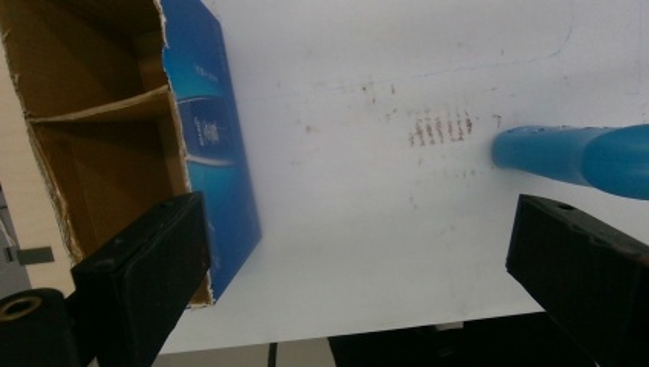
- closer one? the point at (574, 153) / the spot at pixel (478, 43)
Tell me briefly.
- Going with the point at (574, 153).
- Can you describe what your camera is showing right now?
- Between my black gripper fingers I see a white surface with an open, divided cardboard box on the left and a smooth blue object on the right.
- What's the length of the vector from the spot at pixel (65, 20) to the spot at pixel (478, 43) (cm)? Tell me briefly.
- Approximately 38.7 cm.
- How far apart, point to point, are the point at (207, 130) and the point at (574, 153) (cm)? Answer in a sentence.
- I get 28.2 cm.
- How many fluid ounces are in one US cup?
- There are 8 US fluid ounces in one US cup.
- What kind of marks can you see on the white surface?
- There are small reddish-brown smudges, some of them in a row of short streaks.
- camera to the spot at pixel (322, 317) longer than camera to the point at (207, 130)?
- Yes
